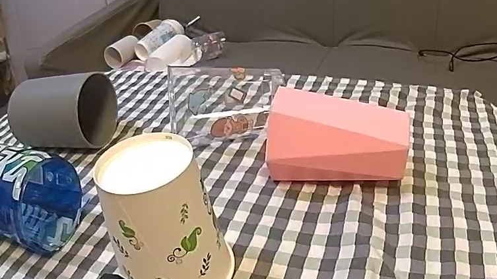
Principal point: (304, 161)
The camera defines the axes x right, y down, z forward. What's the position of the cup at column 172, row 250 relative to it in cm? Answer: (-6.6, 4.3, 18.9)
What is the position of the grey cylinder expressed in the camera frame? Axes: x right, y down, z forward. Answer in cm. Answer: (-22.8, -4.6, 31.0)
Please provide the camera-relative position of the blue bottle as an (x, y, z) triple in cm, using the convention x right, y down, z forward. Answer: (-17.7, 2.2, 21.2)
